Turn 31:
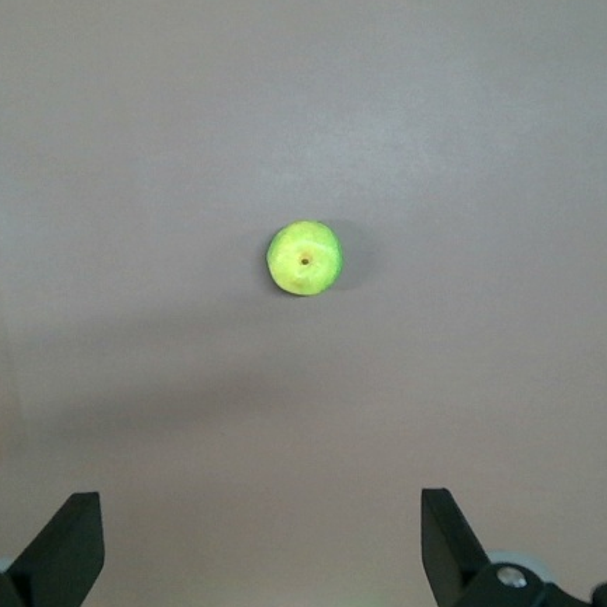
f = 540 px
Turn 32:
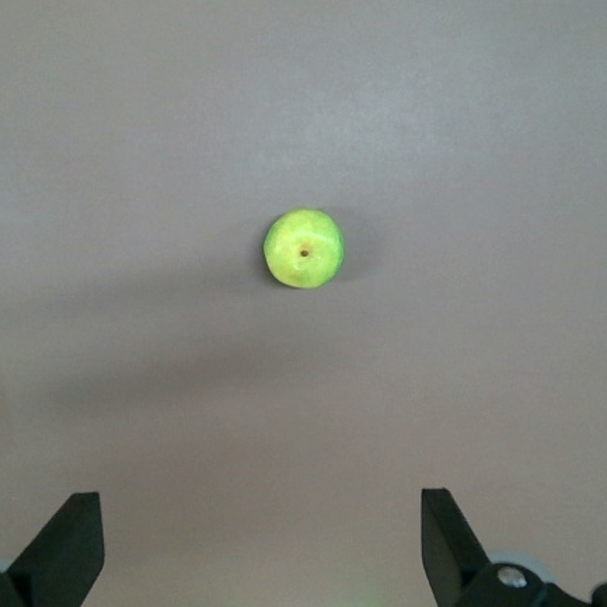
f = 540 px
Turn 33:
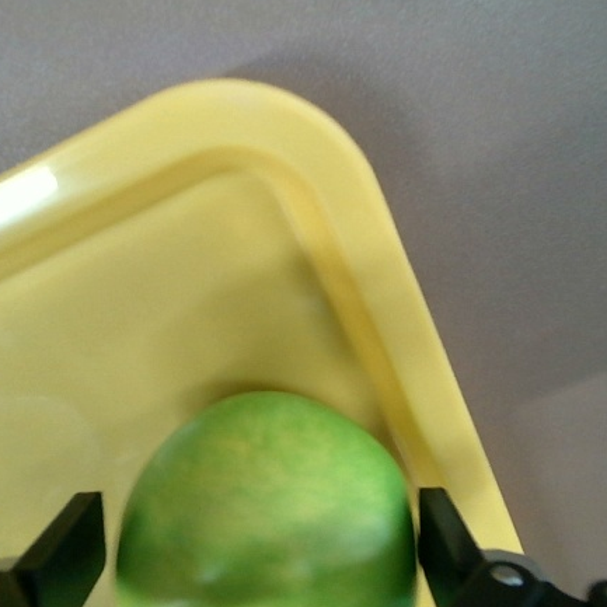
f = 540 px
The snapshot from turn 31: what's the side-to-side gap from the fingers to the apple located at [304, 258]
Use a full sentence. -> In the left-right direction, the apple located at [304, 258] is displaced from the claw by 22 millimetres right.
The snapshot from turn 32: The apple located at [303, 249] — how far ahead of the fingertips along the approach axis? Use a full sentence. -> Measured along the approach axis, the fingertips are short of the apple located at [303, 249] by 378 millimetres.
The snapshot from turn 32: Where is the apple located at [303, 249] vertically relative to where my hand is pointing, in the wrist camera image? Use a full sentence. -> The vertical component of the apple located at [303, 249]'s offset from the gripper axis, in the wrist image, is 69 millimetres up.
